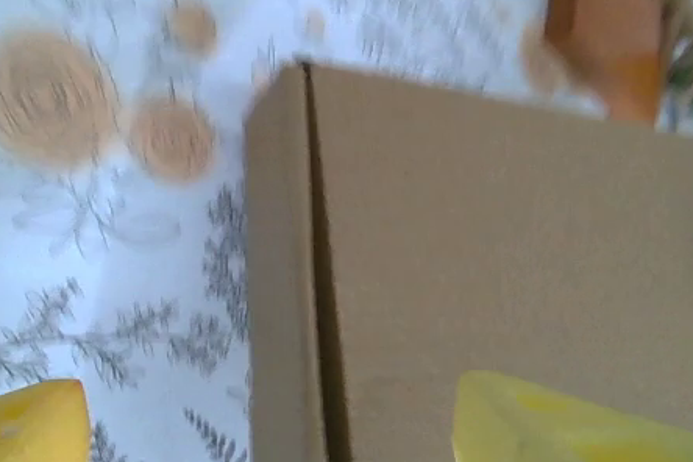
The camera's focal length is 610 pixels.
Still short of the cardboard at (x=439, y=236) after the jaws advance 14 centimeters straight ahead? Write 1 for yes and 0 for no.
0

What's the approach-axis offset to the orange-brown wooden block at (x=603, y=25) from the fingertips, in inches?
12.1 inches.

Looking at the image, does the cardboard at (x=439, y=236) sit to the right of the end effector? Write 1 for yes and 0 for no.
1

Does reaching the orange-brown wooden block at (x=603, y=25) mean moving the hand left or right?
Right.

